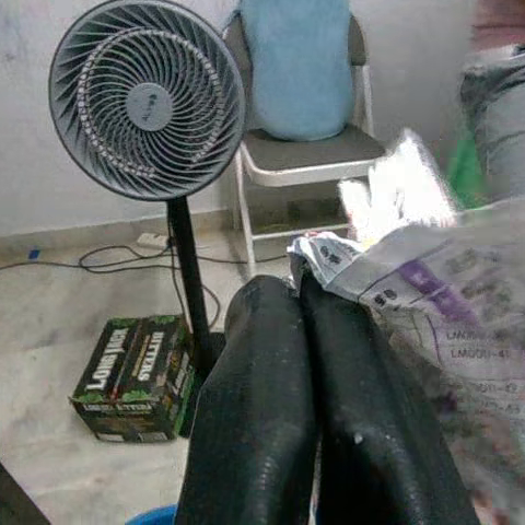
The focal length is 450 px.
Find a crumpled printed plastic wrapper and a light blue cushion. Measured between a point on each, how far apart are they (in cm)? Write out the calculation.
Crumpled printed plastic wrapper: pixel (462, 307), depth ≈ 8.4 cm
Light blue cushion: pixel (298, 66), depth ≈ 114.2 cm
Difference across the image ≈ 51.4 cm
Depth difference = 114.2 - 8.4 = 105.8 cm
Total distance = sqrt(difference across the image^2 + depth difference^2) = sqrt(51.4^2 + 105.8^2) = 117.6 cm
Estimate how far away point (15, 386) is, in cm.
104.4
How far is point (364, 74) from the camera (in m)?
1.231
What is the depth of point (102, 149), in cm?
59.4
